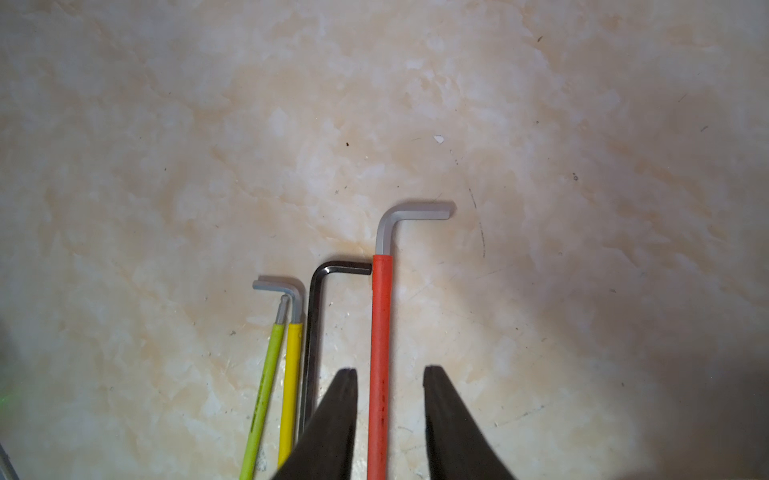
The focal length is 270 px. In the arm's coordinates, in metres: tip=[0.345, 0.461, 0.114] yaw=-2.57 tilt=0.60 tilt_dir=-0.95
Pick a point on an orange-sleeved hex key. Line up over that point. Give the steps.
Orange-sleeved hex key: pixel (409, 211)
Going straight down, the gripper lands at: (397, 334)
Error right in the picture: about 0.009 m
Error up in the picture: about 0.081 m
Picture right, in the arm's axes = (cos(yaw), sin(yaw)) = (cos(-2.57), sin(-2.57)) = (-0.841, -0.541)
Picture up, in the arm's axes = (-sin(yaw), cos(yaw)) = (0.541, -0.841)
Move = error right * picture right + error up * picture up = 0.009 * (-0.841, -0.541) + 0.081 * (0.541, -0.841) = (0.036, -0.073) m
Goal = tip + move = (0.345, 0.461) + (0.036, -0.073) = (0.381, 0.388) m
Distance to move = sqrt(0.036^2 + (-0.073)^2) = 0.081 m
Lined up before the move (within 0.02 m)? 0.081 >= 0.02, so no
